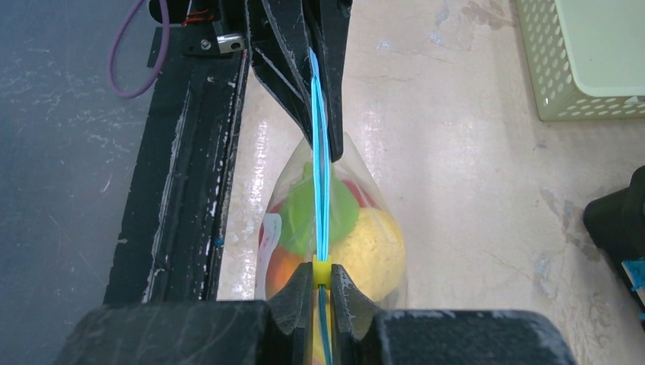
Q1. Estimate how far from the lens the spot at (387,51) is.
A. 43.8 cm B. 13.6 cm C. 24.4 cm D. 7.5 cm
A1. A

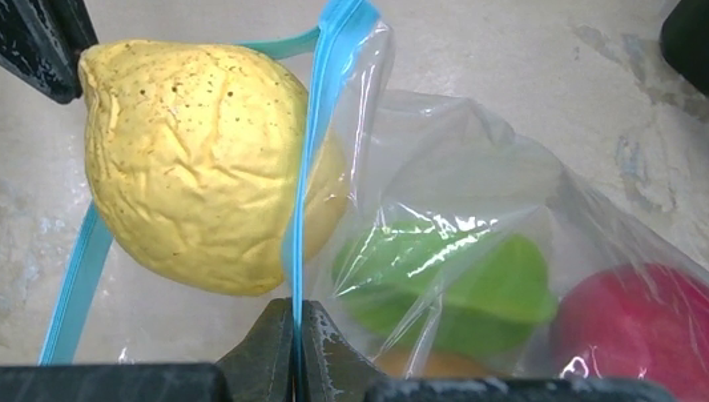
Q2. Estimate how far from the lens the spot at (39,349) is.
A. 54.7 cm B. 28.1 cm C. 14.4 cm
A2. B

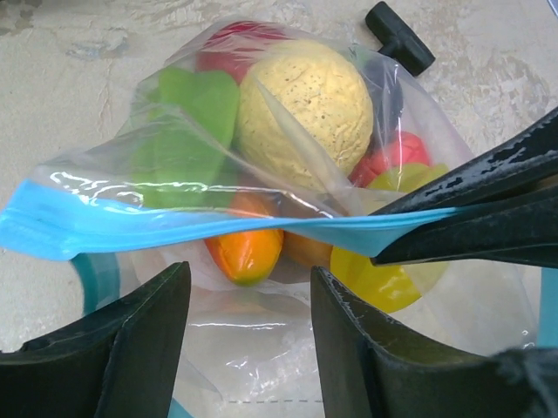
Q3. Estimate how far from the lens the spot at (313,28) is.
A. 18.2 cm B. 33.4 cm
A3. B

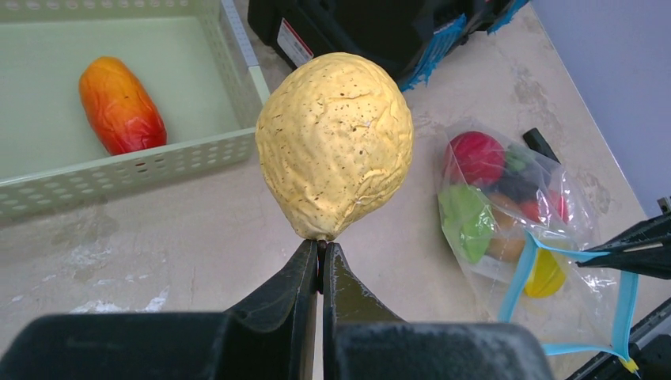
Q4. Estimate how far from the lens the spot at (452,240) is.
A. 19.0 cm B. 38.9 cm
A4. B

